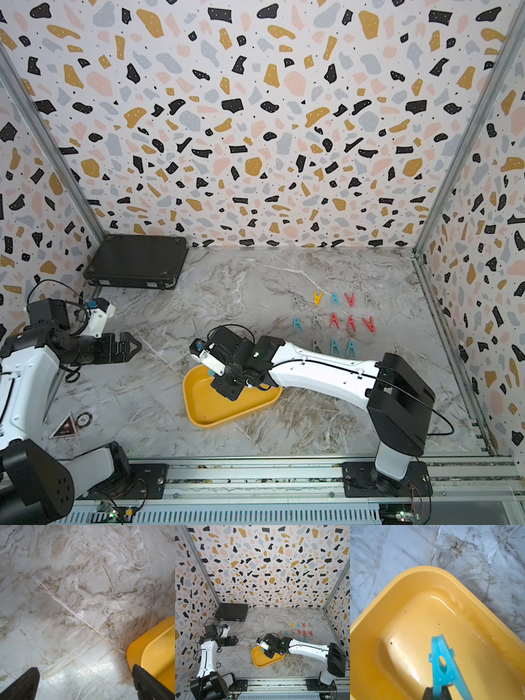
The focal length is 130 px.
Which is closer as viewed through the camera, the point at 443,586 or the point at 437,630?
the point at 443,586

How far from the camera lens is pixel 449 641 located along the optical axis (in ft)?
0.653

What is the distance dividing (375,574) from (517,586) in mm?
227

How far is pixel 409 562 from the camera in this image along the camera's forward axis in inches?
8.59

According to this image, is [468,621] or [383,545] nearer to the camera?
[468,621]

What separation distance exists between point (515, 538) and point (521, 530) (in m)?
0.017

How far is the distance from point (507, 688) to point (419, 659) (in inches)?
5.28

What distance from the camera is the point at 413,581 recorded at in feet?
0.537

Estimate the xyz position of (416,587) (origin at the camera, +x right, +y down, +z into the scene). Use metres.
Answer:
(-0.029, -0.031, 0.181)

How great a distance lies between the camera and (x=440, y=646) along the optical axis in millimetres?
87

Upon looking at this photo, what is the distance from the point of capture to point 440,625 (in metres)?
0.202

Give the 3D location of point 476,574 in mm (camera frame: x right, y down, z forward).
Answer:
(62, -56, 213)

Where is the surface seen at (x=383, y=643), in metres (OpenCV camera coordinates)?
(-0.083, 0.044, 0.200)

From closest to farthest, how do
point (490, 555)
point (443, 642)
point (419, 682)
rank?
1. point (443, 642)
2. point (419, 682)
3. point (490, 555)

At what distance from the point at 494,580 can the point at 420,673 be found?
17.6 centimetres

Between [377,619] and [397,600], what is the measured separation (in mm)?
33

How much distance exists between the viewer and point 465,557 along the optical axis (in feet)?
0.711

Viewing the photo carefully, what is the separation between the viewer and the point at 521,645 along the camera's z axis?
0.136 meters

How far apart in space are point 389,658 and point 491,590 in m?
0.184

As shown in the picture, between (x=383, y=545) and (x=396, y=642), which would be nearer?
(x=396, y=642)

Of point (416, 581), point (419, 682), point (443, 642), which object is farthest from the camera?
point (419, 682)

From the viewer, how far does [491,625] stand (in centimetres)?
14.9

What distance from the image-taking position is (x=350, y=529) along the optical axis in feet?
0.744
